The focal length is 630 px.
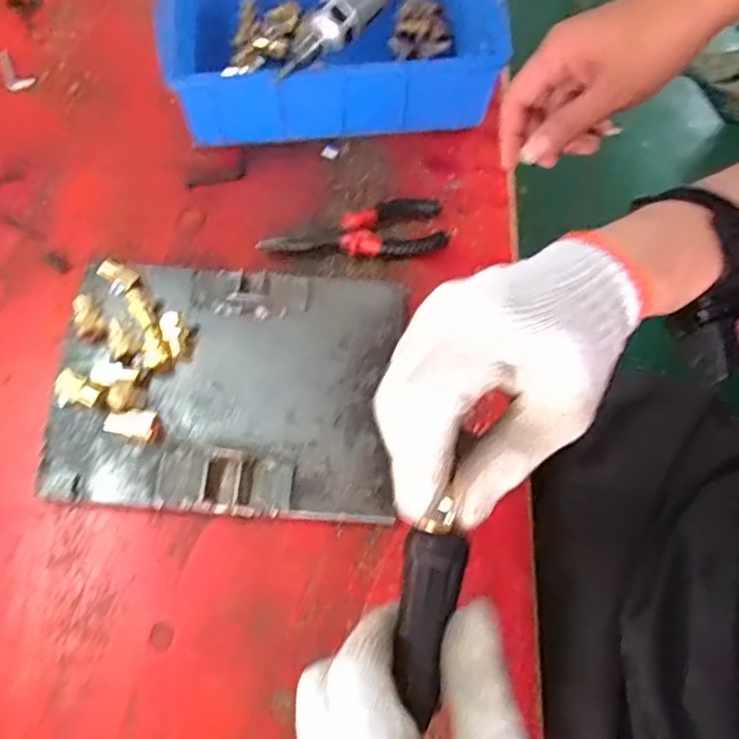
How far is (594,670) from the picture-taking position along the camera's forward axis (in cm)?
45.0

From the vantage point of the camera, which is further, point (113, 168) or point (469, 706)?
point (113, 168)

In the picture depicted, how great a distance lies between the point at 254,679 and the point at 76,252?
1.209 ft

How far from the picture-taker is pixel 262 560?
441mm

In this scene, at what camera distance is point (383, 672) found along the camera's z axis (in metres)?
0.24

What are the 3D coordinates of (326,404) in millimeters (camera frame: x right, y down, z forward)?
(-32, 27, 476)

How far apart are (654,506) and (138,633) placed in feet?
1.25

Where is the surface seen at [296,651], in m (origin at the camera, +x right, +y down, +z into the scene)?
(-0.049, 0.189, 0.422)

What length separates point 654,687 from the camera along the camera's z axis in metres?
0.40

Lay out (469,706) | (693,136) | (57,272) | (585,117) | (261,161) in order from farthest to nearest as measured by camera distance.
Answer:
(693,136) → (261,161) → (57,272) → (585,117) → (469,706)

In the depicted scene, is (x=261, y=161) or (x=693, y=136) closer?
(x=261, y=161)

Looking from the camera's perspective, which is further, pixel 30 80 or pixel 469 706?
pixel 30 80

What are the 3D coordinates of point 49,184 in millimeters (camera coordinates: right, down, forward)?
(-283, -163, 559)

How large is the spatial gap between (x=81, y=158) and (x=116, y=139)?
0.04m

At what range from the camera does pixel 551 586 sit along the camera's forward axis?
18.65 inches

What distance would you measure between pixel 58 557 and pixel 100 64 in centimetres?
46.2

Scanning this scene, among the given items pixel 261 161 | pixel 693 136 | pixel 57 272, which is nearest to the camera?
pixel 57 272

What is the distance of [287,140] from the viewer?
1.914 feet

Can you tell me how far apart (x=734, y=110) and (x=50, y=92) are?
1.66 m

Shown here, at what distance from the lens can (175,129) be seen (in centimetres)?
58.1

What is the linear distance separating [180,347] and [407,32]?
0.40 metres

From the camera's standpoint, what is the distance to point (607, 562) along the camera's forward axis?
47.5 centimetres

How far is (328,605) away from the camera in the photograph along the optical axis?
1.429 ft
